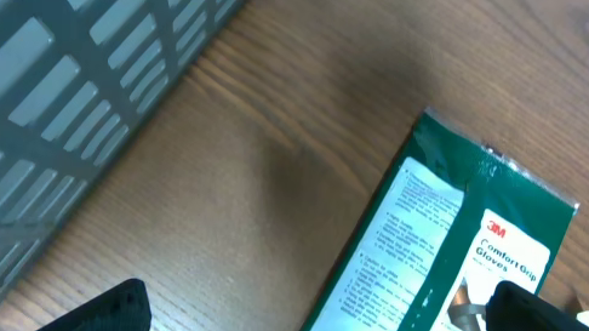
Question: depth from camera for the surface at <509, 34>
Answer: It's 331 mm away.

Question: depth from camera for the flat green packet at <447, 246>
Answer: It's 268 mm away.

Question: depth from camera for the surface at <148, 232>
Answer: It's 264 mm away.

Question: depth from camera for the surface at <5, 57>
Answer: It's 107 mm away.

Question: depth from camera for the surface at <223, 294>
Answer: It's 260 mm away.

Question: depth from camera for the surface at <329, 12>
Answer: It's 315 mm away.

